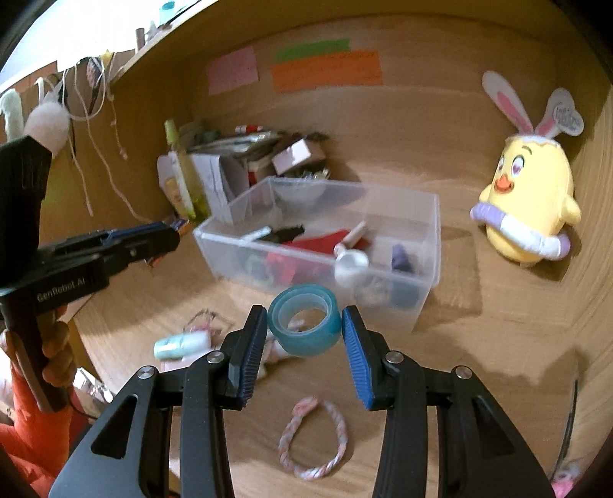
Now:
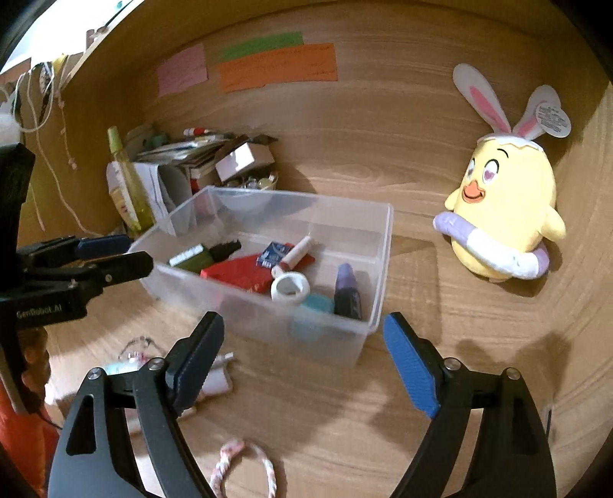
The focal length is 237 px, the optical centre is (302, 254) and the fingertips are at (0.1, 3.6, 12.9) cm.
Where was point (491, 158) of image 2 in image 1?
[517, 154]
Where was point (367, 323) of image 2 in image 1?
[429, 280]
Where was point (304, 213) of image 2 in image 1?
[356, 204]
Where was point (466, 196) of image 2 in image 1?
[498, 188]
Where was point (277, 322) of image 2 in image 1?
[342, 290]
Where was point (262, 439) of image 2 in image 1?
[334, 397]
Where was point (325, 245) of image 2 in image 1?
[377, 231]
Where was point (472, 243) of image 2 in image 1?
[505, 226]
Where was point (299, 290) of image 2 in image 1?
[360, 265]
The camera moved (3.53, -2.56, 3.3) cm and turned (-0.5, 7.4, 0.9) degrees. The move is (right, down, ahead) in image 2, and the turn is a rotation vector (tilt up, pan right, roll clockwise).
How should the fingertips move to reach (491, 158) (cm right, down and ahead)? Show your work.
In image 1: (517, 154)
Lens distortion: too large to triangulate
Depth by eye: about 17.8 cm
Right of the camera: about 20.3 cm
Down from the camera: about -10.4 cm
Offset = (right, down, depth) - fingertips = (20.3, -10.4, 17.8) - (0.1, 3.6, 12.9) = (20.2, -14.0, 4.9) cm
Is that point where the fingertips would close? no
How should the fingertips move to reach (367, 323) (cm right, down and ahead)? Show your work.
In image 1: (429, 280)
Lens distortion: large, but it has little effect on this depth
With the camera's turn undone = (429, 280) rotated by (0.5, -7.4, -0.9) degrees = (392, 275)
Disparity in y = 275 - 323 = -48 px
Pixels from centre = 275 - 254 = 21 px
Depth = (focal length * move down - pixels from centre * move ahead) / disparity = (237 * (-2.56) - 21 * 3.3) / (-48) = (-606.72 - 69.3) / (-48) = -676.02 / (-48) = 14.1 cm
Right of the camera: about 4.1 cm
Down from the camera: about 4.3 cm
Offset = (right, down, depth) - fingertips = (4.1, 4.3, 14.1) - (0.1, 3.6, 12.9) = (4.0, 0.7, 1.2) cm
Is that point where the fingertips would close? maybe
